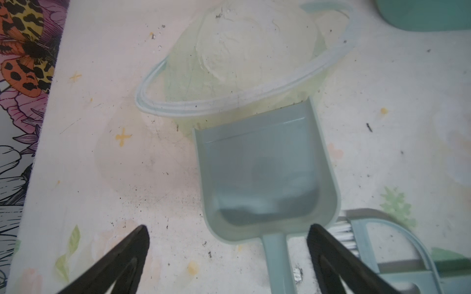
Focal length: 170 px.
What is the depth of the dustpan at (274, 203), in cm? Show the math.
Physical span ≈ 12.9 cm
Edge pixels: (206, 222), (337, 186)
Apparent span = √((337 − 206)² + (222 − 186)²) = 136 px
Depth = focal length × physical span / apparent span = 170 × 12.9 / 136 = 16.1 cm
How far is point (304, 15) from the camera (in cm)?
19.2
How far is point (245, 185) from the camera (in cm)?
17.5
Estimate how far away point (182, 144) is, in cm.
19.8
